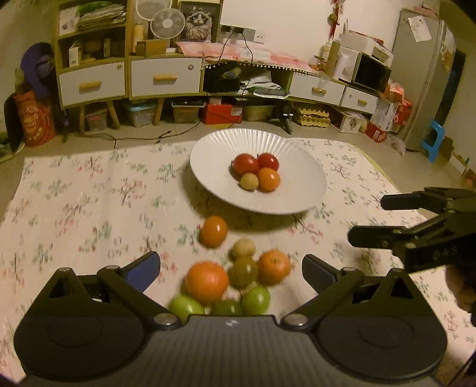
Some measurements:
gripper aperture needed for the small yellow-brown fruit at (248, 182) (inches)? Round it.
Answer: 1 in
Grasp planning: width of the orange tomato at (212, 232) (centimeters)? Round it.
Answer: 3 cm
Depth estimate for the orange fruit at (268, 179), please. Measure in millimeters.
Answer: 317 mm
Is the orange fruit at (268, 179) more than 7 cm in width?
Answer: No
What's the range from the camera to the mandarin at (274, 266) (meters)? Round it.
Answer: 0.22 m
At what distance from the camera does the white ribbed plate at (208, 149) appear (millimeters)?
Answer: 340 mm
